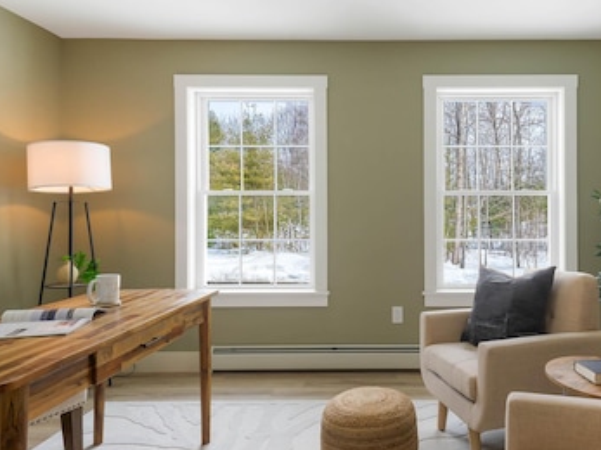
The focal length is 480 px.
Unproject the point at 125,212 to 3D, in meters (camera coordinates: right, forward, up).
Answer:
(-1.27, 4.00, 0.10)

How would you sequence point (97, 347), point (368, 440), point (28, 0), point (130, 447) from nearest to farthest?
point (97, 347) < point (368, 440) < point (130, 447) < point (28, 0)

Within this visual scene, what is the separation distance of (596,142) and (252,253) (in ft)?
9.28

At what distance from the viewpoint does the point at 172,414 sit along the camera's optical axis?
10.2ft

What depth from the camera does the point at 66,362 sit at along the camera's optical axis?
1.57 meters

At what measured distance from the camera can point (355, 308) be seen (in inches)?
146

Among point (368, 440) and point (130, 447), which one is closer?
point (368, 440)

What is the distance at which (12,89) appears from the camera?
365 centimetres

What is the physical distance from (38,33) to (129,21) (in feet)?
2.39

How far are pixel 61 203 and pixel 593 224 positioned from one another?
13.2ft

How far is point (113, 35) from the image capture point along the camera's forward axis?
3.91 m

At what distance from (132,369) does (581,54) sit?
4.18 metres

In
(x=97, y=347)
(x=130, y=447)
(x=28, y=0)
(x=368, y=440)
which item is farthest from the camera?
(x=28, y=0)

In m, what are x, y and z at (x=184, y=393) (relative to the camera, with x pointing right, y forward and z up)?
(-0.73, 3.48, -1.14)

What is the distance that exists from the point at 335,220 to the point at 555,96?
1978mm

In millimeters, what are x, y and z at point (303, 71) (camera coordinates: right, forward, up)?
(57, 3724, 1173)

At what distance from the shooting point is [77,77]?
4037 mm

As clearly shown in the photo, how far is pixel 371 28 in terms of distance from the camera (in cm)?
336

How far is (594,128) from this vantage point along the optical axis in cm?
328

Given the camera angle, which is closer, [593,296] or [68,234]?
[593,296]

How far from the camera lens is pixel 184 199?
12.9ft

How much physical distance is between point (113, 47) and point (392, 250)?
262cm

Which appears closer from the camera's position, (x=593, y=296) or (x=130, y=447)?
(x=593, y=296)
